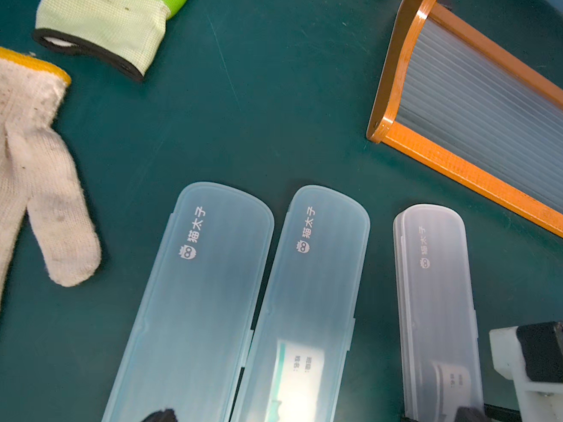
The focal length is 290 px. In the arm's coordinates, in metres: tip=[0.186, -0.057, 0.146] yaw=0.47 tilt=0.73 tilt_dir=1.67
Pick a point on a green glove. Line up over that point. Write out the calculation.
Green glove: at (103, 14)
Where the gripper would land: (266, 352)
Gap right in the image ≈ -0.129 m
Gap up in the image ≈ 0.234 m
Image right, in the arm's axes = (cos(yaw), sin(yaw)) = (cos(0.47), sin(0.47)) = (0.892, 0.453)
Image up, in the arm's axes = (-sin(yaw), cos(yaw)) = (-0.453, 0.892)
Move = gap right * image right + gap up * image up = -0.129 * (0.892, 0.453) + 0.234 * (-0.453, 0.892) = (-0.221, 0.150) m
New position = tip + move = (0.186, -0.057) + (-0.221, 0.150) = (-0.035, 0.093) m
Length of the move = sqrt((-0.221)^2 + 0.150^2) = 0.267 m
Lined up already (within 0.02 m)? 0.267 >= 0.02, so no
